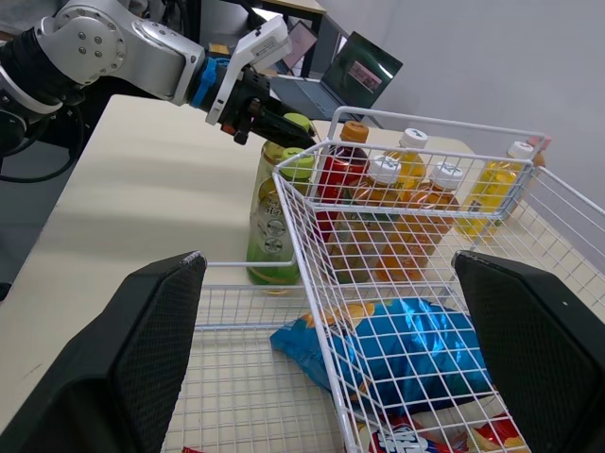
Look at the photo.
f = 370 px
Question: Please verify whether the lens is less than 0.1 meters from the spot at (426, 344).
Answer: nope

Question: Compared with the spot at (430, 197), is the spot at (197, 382) farther from the camera?
Answer: nope

Question: Work out how far the spot at (546, 344) is from the spot at (71, 310). (Unit: metres) Tell me briefly.
Answer: About 0.37 meters, straight-line.

Question: the depth at the spot at (71, 310) in metres? Tell me briefly.
Answer: 0.33 meters or so.

Question: Which one is deeper in the image, the spot at (142, 13) or the spot at (546, 344)? Answer in a sentence.
Answer: The spot at (142, 13) lies farther out.

Question: What's the camera's distance to the spot at (349, 428) in metres? Answer in a sentence.
Answer: I'd say 0.12 meters.

